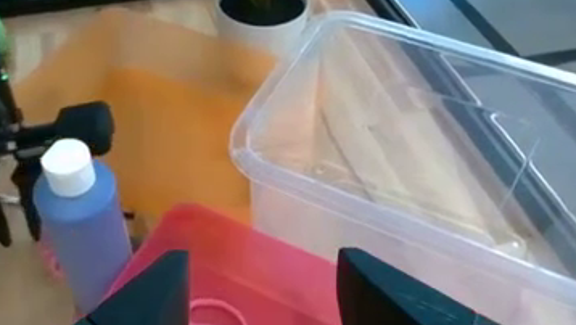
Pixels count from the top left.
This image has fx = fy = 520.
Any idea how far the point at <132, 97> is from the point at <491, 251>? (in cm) 40.2cm or so.
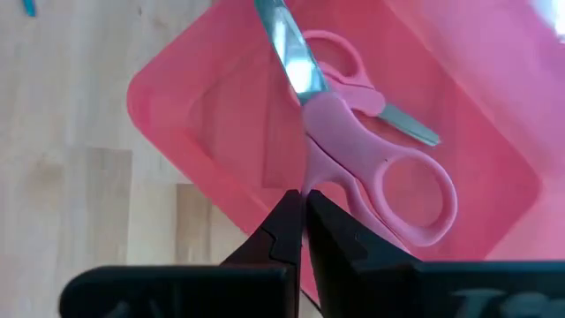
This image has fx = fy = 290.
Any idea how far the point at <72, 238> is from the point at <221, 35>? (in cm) 16.8cm or so.
